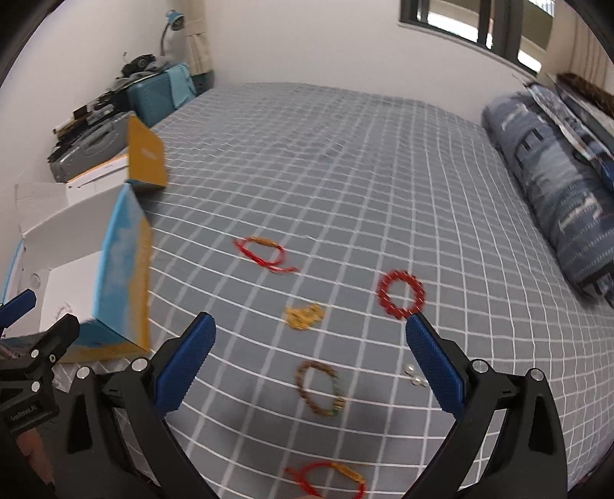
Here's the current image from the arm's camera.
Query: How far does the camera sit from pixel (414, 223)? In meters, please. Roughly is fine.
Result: 0.42 m
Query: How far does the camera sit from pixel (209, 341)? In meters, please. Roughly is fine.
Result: 0.10 m
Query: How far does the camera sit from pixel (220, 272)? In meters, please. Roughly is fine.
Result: 0.32 m
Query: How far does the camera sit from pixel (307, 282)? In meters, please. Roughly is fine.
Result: 0.32 m
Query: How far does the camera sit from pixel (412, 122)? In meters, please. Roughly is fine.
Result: 0.74 m
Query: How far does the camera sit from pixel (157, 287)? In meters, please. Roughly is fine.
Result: 0.30 m
